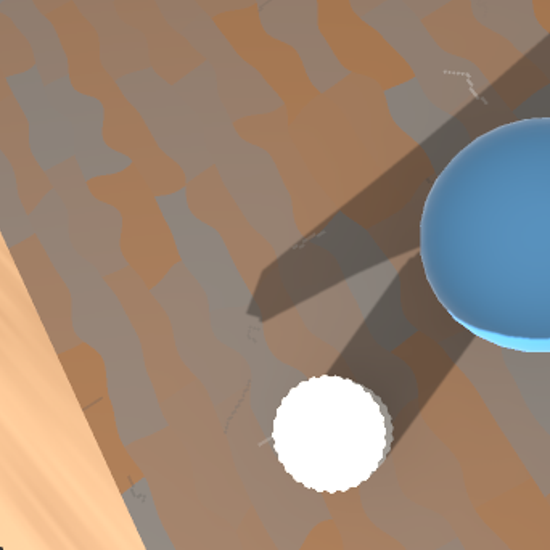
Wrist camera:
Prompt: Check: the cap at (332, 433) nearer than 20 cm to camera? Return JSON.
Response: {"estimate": true}

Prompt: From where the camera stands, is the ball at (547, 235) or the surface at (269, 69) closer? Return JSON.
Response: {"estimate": "ball at (547, 235)"}

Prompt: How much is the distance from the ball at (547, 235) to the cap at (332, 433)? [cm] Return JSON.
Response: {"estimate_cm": 5.1}

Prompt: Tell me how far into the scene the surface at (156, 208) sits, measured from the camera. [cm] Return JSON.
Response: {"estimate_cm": 16.2}

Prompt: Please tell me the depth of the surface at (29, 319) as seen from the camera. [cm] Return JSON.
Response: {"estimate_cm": 16.6}

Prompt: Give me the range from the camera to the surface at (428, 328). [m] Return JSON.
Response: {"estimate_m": 0.140}

